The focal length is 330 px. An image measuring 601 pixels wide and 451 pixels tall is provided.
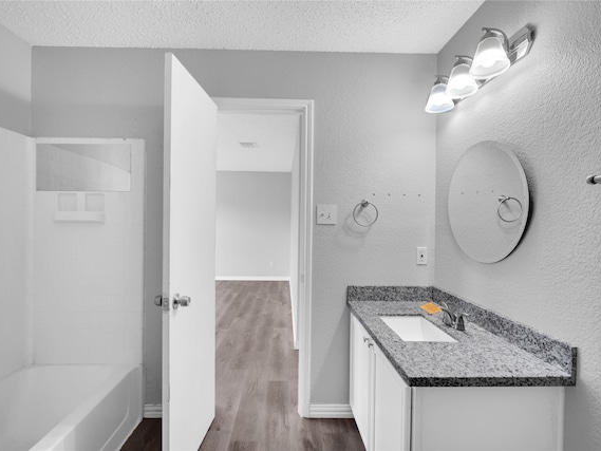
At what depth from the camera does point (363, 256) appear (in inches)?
82.7

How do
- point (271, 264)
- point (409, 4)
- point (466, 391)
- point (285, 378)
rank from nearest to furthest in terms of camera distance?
point (466, 391) < point (409, 4) < point (285, 378) < point (271, 264)

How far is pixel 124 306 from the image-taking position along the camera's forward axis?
2.01m

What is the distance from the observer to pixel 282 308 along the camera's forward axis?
4.76 metres

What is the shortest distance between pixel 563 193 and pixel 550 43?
0.56 meters

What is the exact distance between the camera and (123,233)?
201 cm

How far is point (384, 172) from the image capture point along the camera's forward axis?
2.10 meters

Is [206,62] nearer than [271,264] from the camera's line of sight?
Yes

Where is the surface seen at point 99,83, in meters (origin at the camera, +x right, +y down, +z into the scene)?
(-1.25, -0.88, 2.02)

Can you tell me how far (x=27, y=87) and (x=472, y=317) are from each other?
2874 millimetres

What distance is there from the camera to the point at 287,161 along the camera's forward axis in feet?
19.1

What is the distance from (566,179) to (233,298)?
482 cm

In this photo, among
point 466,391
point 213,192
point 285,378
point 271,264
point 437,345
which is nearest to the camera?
point 466,391

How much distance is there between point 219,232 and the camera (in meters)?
6.87

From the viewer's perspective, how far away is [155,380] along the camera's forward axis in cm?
206

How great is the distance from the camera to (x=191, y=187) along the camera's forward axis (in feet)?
5.38

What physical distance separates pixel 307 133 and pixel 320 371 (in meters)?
1.51

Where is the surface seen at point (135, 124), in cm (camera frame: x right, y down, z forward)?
(-103, -64, 203)

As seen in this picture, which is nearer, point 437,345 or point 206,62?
point 437,345

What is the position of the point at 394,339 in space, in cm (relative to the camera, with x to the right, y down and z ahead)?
(39, 48, 139)

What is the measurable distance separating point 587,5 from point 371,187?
121cm

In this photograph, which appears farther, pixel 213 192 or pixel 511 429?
pixel 213 192

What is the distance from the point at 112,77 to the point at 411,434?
2414 mm
